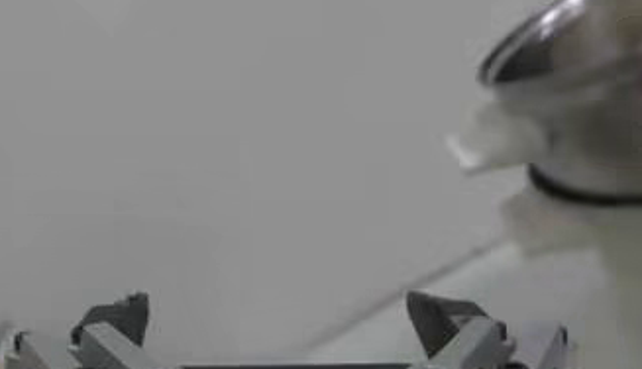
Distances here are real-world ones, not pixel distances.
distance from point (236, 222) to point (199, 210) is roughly 1.7 inches
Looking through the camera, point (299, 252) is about 28.5 inches away.
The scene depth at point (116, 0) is 25.8 inches.
